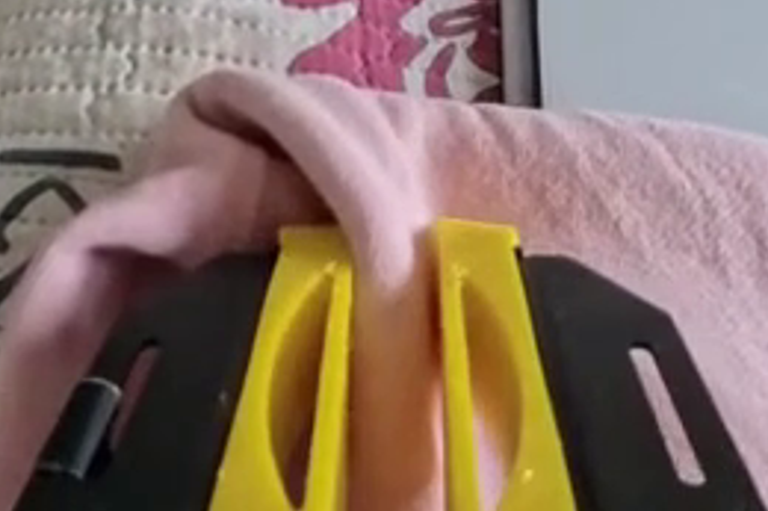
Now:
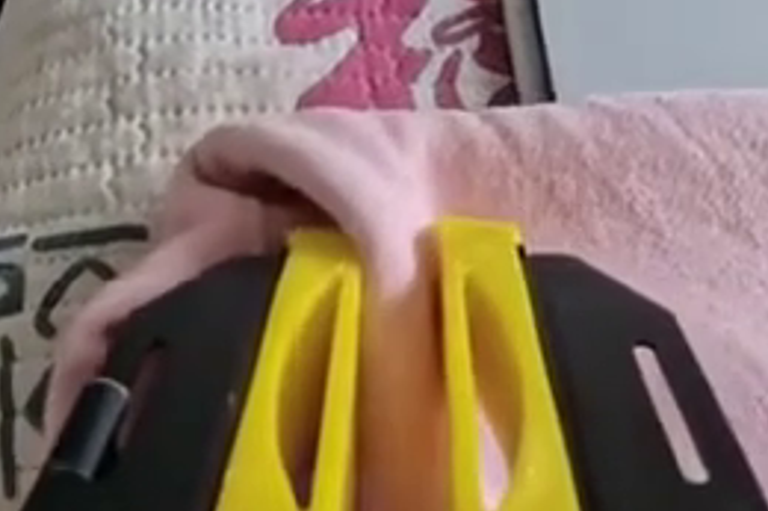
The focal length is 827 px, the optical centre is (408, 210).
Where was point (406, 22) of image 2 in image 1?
[406, 6]
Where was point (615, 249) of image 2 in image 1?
[602, 261]
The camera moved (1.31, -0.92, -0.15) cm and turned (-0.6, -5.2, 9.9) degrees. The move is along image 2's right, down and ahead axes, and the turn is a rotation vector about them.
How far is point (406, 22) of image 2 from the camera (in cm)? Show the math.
Match in image 1: (406, 6)
Lens distortion: small
Corrected for the turn = (406, 6) rotated by (0.6, 5.2, -9.9) degrees = (445, -7)
Shift in x = 445 - 406 = 39 px
Pixels from centre = 445 - 408 = 37 px
Depth = (focal length × move right - pixels from centre × move ahead) / shift = (827 × 1.31 - 37 × (-0.15)) / 39 = (1083.37 - (-5.55)) / 39 = 1088.92 / 39 = 27.9 cm
